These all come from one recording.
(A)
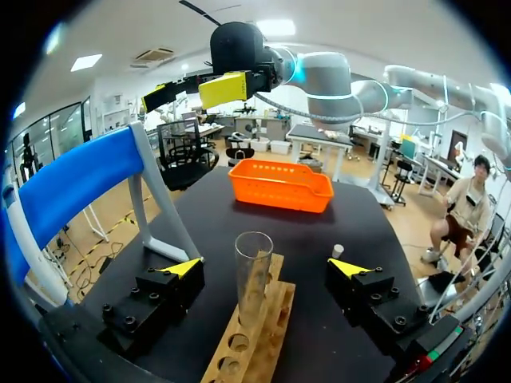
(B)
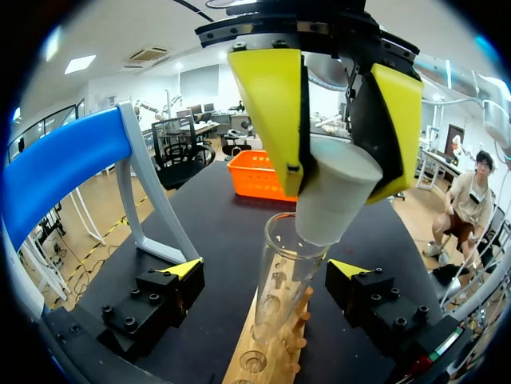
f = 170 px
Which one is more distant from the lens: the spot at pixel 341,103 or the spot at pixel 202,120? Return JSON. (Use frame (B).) {"answer": "spot at pixel 341,103"}
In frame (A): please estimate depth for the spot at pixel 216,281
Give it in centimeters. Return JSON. {"answer_cm": 27.5}
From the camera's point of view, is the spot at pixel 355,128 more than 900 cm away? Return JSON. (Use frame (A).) {"answer": false}
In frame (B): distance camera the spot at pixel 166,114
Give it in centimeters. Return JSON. {"answer_cm": 248.5}
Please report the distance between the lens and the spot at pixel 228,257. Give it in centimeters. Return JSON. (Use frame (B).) {"answer_cm": 28.7}
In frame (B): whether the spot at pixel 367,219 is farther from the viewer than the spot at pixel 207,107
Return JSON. {"answer": false}
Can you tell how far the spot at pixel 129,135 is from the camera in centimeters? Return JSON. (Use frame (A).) {"answer_cm": 16.6}
